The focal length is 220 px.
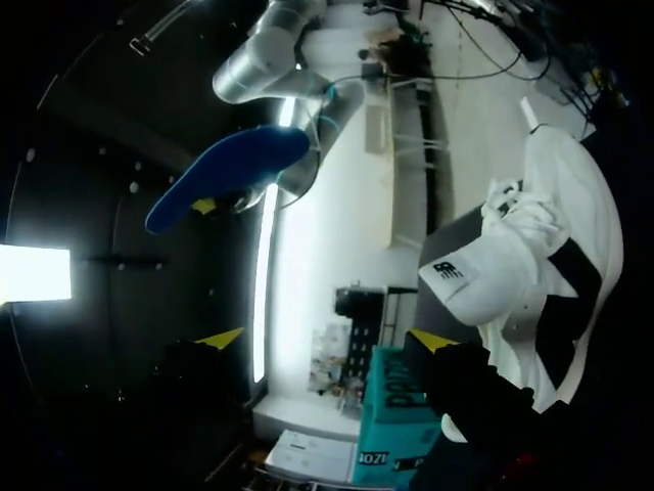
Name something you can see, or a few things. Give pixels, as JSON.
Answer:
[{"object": "shoe", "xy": [531, 256]}]

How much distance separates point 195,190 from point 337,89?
0.58 meters

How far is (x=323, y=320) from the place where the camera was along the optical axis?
3138mm

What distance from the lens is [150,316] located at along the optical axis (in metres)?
1.78

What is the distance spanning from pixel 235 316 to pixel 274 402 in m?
1.72

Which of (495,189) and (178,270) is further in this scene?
(178,270)

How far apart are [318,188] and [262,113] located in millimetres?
1886

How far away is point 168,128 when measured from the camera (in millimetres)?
1697

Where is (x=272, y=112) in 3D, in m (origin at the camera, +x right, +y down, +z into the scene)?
(-0.995, -2.491, 3.209)

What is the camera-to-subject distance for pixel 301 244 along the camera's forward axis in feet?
10.82

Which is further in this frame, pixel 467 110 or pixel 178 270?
pixel 178 270

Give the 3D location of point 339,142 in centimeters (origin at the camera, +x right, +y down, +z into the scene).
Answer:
(20.0, -180.7, 329.0)

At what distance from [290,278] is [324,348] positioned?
3.948 ft

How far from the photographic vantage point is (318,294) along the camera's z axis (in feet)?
10.44

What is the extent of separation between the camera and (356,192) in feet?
10.38

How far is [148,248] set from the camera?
5.837 ft

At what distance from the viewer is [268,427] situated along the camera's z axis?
2658 millimetres

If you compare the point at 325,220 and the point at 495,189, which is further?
the point at 325,220
